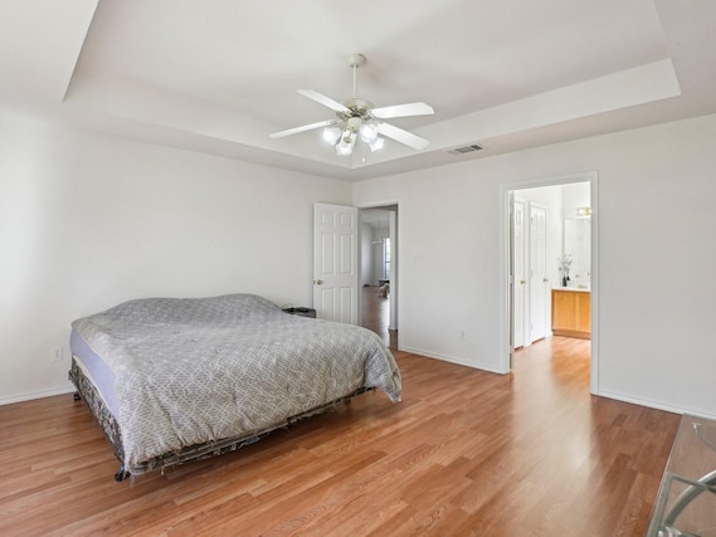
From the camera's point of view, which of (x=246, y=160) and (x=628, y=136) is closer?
(x=628, y=136)

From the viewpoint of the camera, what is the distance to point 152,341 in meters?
2.67

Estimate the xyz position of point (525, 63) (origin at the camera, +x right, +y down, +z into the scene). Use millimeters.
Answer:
(1203, -1478, 2783)

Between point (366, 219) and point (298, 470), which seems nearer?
point (298, 470)

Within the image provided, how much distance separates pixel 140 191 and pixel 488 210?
366cm

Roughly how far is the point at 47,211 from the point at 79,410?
1.72 m

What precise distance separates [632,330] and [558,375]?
98cm

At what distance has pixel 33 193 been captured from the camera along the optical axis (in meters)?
3.22

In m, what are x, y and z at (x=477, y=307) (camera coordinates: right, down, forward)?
(1.37, 0.45, 4.42)

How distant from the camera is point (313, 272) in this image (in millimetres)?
5177

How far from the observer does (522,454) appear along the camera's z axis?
8.06ft

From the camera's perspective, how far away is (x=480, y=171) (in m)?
4.37

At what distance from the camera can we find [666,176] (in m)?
3.22

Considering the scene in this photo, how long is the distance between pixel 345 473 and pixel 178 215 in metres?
3.09

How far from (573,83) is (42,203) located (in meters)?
4.54

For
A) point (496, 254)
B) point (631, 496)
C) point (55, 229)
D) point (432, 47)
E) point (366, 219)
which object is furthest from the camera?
point (366, 219)

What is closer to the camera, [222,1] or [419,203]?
[222,1]

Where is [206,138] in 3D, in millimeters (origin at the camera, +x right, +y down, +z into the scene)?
(-1453, -1244, 3649)

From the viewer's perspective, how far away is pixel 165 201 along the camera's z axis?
3914mm

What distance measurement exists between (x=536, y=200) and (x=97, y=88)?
212 inches

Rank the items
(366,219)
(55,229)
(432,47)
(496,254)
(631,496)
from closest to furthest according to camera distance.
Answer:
1. (631,496)
2. (432,47)
3. (55,229)
4. (496,254)
5. (366,219)

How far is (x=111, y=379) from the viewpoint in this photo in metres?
2.08

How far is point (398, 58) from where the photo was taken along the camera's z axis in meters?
2.68
